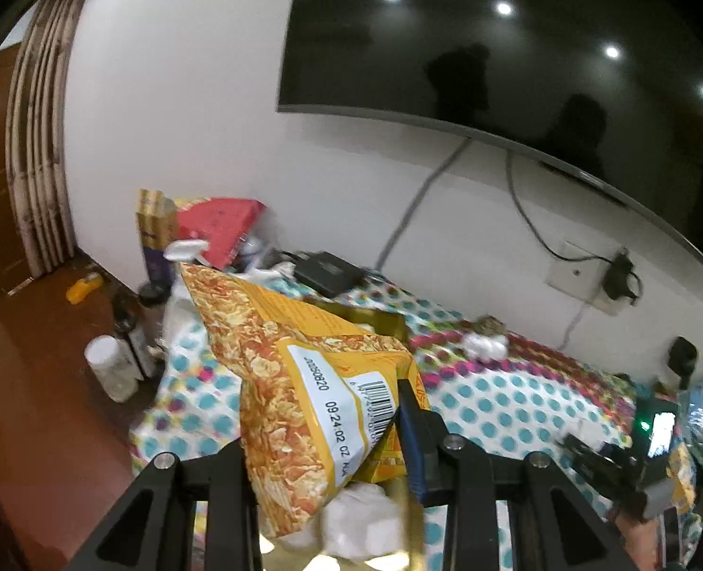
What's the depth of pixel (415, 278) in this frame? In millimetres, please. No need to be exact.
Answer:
The depth is 546mm.
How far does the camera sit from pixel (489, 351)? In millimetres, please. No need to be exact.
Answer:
395mm or so.
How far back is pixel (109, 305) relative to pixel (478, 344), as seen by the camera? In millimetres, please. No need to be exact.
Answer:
My estimate is 819mm.
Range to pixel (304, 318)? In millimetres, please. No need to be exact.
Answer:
It's roughly 130mm from the lens.
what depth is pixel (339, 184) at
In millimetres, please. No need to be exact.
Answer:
The depth is 530mm.
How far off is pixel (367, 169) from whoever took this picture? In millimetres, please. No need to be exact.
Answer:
It's roughly 494mm from the lens.
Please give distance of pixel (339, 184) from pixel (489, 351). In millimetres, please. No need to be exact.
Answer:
~392mm
